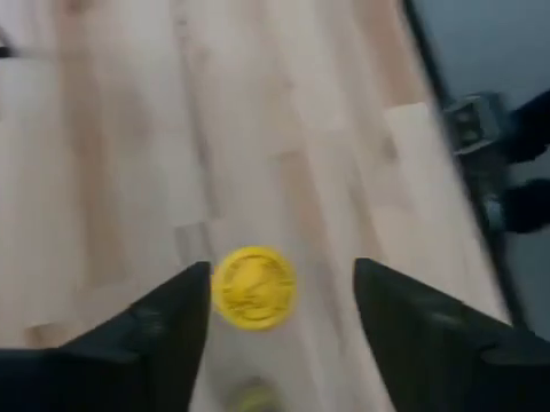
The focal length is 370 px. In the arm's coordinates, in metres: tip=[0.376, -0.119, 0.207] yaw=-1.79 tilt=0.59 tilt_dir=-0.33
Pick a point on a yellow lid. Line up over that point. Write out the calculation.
Yellow lid: pixel (253, 287)
Where the gripper would land: (249, 286)
Gap right in the image ≈ 0.002 m
Gap up in the image ≈ -0.002 m
Image right, in the arm's axes = (cos(yaw), sin(yaw)) = (cos(-1.79), sin(-1.79)) = (-0.217, -0.976)
Image up, in the arm's axes = (-sin(yaw), cos(yaw)) = (0.976, -0.217)
Move = gap right × image right + gap up × image up = 0.002 × (-0.217, -0.976) + (-0.002) × (0.976, -0.217) = (-0.002, -0.002) m
Goal = tip + move = (0.376, -0.119) + (-0.002, -0.002) = (0.374, -0.121) m
Distance to move = √((-0.002)² + (-0.002)²) = 0.003 m
Lined up to begin with (within 0.02 m)? 0.003 < 0.02, so yes
